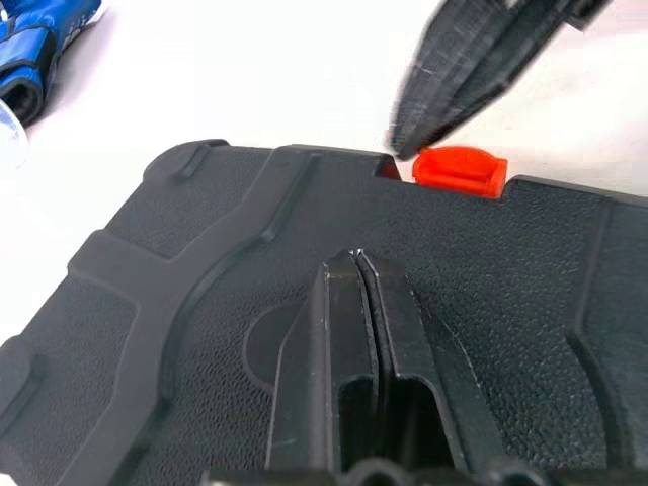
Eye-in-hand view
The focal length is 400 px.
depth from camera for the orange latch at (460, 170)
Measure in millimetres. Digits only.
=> 116
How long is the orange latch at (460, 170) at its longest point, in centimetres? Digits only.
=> 2.6
